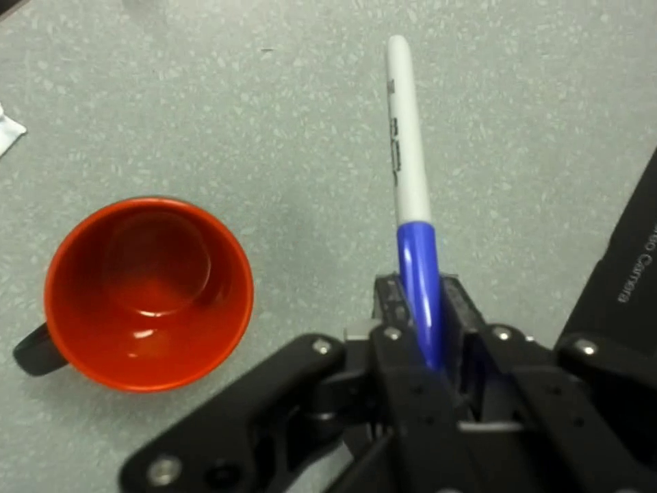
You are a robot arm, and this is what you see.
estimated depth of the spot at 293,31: 0.31 m
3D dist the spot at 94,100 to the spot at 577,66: 0.33 m
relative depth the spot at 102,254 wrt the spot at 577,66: -0.10 m
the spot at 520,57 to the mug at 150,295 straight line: 0.29 m
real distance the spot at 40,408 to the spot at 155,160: 0.16 m
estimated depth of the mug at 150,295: 0.29 m
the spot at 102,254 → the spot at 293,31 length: 0.17 m
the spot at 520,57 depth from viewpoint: 0.35 m
